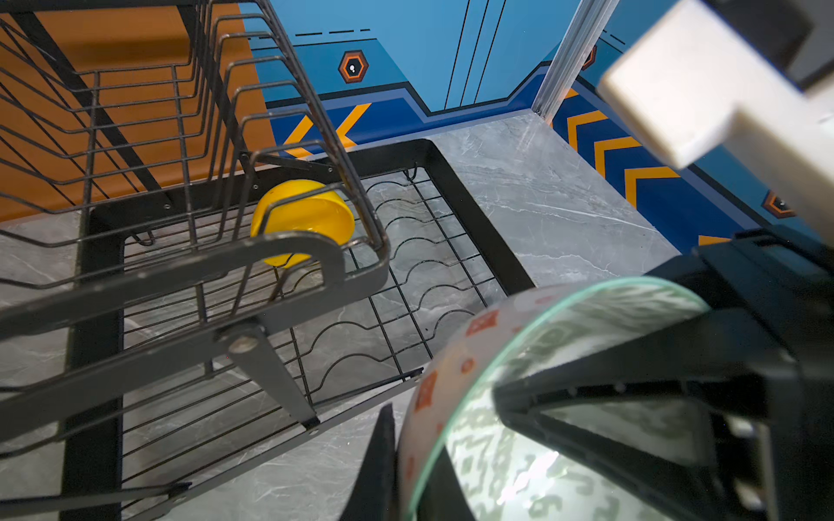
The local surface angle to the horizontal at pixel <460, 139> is 0°.
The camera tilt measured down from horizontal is 56°.
